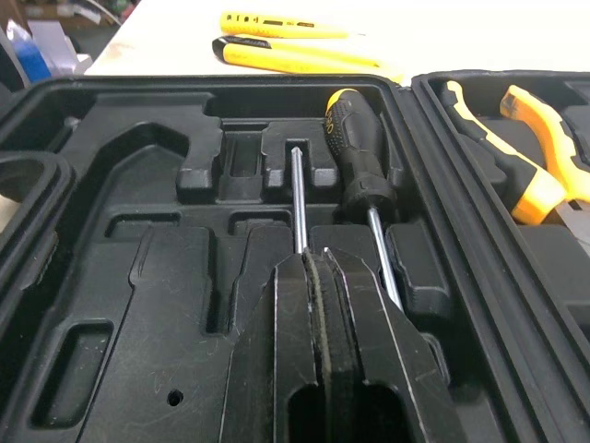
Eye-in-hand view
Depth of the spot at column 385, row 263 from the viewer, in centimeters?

11.7 centimeters

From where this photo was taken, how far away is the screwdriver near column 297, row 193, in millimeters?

140 millimeters

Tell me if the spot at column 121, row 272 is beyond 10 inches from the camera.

nope

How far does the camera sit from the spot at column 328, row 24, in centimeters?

32.7 centimeters

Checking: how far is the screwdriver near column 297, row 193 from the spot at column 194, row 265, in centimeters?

4.8 centimeters

